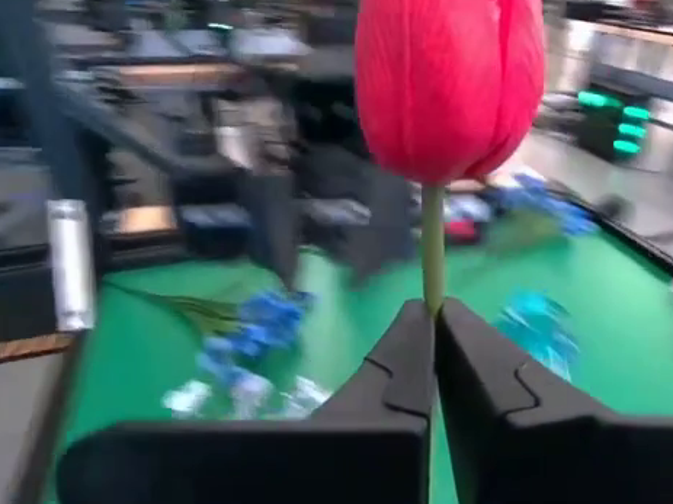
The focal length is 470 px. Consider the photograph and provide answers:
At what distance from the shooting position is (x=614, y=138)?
139.12 inches

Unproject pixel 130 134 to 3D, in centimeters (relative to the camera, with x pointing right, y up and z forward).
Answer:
(-23.5, 13.6, 56.2)

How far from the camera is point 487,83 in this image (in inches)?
3.34

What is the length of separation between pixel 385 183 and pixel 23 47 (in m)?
0.462

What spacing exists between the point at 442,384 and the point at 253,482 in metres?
0.060

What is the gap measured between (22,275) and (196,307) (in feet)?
0.856

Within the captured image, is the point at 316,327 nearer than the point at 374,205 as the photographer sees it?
No

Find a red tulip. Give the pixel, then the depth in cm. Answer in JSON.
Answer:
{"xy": [448, 80], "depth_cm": 8.3}

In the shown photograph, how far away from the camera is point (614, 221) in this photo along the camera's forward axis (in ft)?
2.383

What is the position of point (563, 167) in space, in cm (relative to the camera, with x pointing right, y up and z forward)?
(180.0, 67.0, 355.1)

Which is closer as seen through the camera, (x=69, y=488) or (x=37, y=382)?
(x=69, y=488)

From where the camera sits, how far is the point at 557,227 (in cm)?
70.6

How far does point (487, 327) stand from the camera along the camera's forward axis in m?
0.088

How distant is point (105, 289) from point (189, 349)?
18.4 cm

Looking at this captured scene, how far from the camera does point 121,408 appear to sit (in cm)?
46.2

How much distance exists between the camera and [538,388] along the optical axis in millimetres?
64

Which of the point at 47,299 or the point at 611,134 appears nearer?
the point at 47,299

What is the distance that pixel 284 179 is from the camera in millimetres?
261
